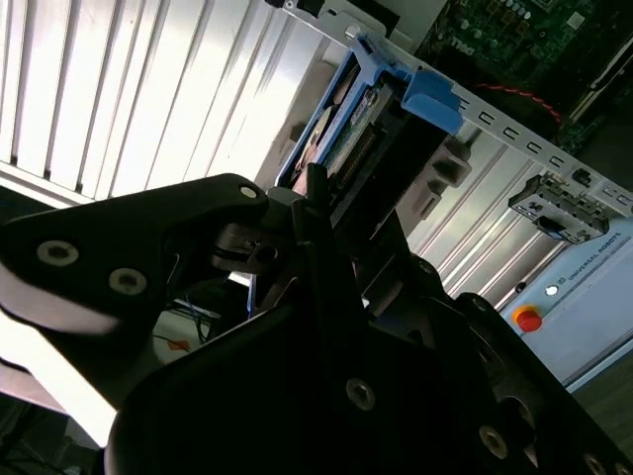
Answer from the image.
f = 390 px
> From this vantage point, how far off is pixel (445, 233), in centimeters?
About 51.8 centimeters
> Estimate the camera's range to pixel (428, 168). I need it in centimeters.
About 46.0 centimeters
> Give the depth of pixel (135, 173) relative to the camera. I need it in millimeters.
About 486 millimeters
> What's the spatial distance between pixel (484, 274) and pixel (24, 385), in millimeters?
About 558 millimeters
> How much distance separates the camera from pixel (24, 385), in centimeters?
About 8.2 centimeters
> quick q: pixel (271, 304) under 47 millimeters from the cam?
No
